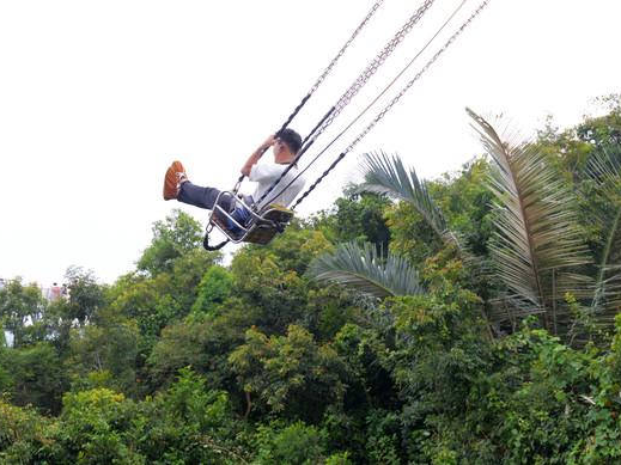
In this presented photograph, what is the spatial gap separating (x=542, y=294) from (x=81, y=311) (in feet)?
35.5

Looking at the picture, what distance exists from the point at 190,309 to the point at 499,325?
10.2 m

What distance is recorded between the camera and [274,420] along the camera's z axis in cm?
1115

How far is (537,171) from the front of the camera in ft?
25.1

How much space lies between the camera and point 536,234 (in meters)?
7.85

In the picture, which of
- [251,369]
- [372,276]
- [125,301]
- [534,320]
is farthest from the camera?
[125,301]

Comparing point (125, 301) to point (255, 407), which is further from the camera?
point (125, 301)

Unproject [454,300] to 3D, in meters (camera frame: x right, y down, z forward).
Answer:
(1.44, 0.69, 7.57)

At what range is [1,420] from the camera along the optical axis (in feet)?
35.7

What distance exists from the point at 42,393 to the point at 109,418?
4589 millimetres

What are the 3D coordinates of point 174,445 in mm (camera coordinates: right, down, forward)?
(-1951, 3048, 10846)

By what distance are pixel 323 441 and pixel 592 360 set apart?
184 inches

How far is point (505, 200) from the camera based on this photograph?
7815 mm

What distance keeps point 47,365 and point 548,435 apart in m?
11.1

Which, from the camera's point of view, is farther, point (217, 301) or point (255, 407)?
point (217, 301)

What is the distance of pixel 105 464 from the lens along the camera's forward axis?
10.4m

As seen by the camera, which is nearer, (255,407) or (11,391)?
(255,407)

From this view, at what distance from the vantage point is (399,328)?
25.1ft

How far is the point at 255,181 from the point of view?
5938mm

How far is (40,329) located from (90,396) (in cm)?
525

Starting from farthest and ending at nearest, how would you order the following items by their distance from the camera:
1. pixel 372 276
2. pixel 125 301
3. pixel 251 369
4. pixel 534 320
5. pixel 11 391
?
pixel 125 301, pixel 11 391, pixel 251 369, pixel 372 276, pixel 534 320

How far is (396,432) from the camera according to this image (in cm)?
1044

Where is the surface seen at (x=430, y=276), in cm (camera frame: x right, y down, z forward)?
(128, 47, 805)
